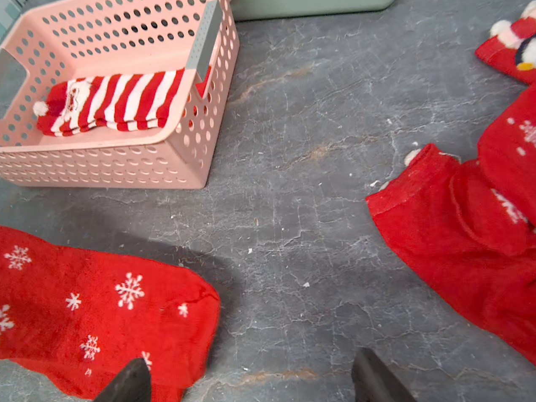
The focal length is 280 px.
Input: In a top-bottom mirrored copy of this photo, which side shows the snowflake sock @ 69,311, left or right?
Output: Left
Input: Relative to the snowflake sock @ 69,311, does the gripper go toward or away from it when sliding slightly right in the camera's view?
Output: Away from
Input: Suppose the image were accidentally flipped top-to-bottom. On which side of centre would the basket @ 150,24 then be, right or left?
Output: Left
